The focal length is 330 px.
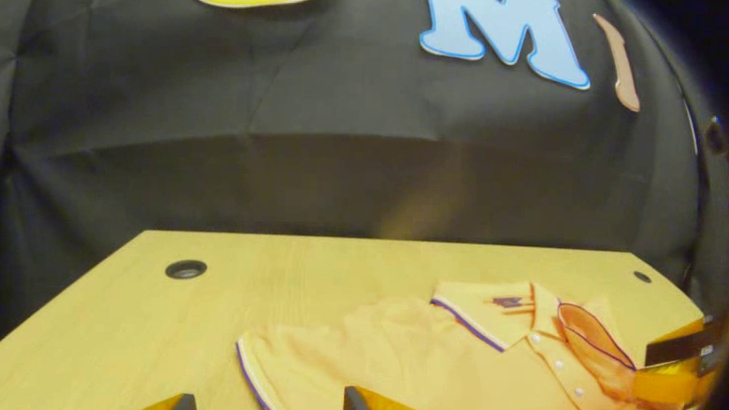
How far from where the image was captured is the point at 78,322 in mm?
217

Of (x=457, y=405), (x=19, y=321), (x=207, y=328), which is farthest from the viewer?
(x=19, y=321)

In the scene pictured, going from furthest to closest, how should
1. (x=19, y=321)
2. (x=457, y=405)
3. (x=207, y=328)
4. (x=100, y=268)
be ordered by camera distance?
(x=19, y=321) → (x=100, y=268) → (x=207, y=328) → (x=457, y=405)

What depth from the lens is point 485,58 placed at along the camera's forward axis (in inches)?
20.10

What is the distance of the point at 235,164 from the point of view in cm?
51.1

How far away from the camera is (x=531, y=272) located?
48.4cm

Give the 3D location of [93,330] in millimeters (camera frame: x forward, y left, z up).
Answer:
(214, 272, -142)

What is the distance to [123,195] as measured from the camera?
0.497 m

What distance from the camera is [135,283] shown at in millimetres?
321

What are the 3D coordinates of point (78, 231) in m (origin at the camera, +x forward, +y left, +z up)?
(0.496, 0.625, -0.043)

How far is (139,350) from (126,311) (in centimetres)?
8.1

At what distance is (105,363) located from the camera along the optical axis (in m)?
0.177

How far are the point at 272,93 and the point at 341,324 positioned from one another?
1.388 ft

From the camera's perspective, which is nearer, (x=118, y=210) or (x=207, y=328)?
(x=207, y=328)

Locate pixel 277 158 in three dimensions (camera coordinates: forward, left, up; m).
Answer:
(0.517, 0.141, 0.092)

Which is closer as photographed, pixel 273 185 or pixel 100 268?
pixel 100 268

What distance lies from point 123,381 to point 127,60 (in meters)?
0.634

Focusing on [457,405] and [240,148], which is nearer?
[457,405]

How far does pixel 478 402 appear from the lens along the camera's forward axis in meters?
0.211

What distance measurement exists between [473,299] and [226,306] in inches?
11.72

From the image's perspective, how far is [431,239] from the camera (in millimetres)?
571

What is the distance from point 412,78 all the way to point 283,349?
1.660 ft

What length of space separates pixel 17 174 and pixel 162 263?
0.588 m
